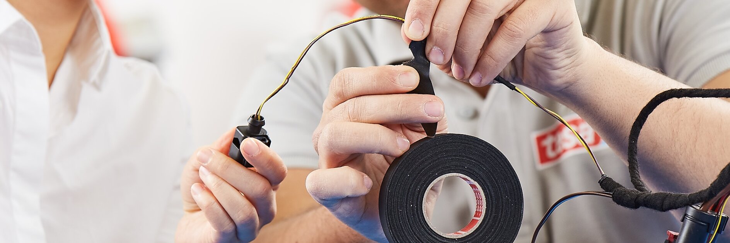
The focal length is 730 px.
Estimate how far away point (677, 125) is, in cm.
44.1
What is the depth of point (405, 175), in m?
0.360
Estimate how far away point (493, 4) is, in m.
0.376
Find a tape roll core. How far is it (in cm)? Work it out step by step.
Position in the image: (476, 210)
Endpoints: (459, 237), (463, 174)
Span in the image = √((463 - 459)² + (237 - 174)²) = 63 px
Real span ≈ 3.2 cm
Distance = focal length · real span / span in the image = 730 · 3.2 / 63 = 37.1 cm
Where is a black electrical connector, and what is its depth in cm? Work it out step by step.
Position in the image: (248, 133)
Endpoints: (233, 158), (263, 117)
Span in the image = √((263 - 233)² + (158 - 117)²) = 51 px
Real span ≈ 3.0 cm
Distance = focal length · real span / span in the image = 730 · 3.0 / 51 = 42.9 cm
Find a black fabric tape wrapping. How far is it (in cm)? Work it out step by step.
Position in the image: (423, 76)
Endpoints: (416, 41), (430, 136)
Span in the image = √((430 - 416)² + (136 - 41)²) = 96 px
Real span ≈ 5.0 cm
Distance = focal length · real span / span in the image = 730 · 5.0 / 96 = 38.0 cm
